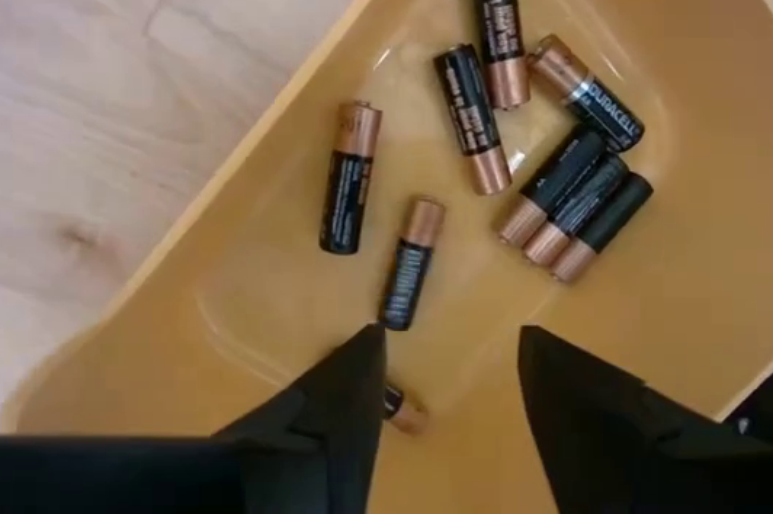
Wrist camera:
Nudging the yellow tray at (738, 257) so it sits further from the image's vertical centre line means moving it which way, left or right? Answer: right
After a vertical flip (top swapped with bottom), which half of the image would the part of the yellow tray at (738, 257) be in, right or left? Answer: right
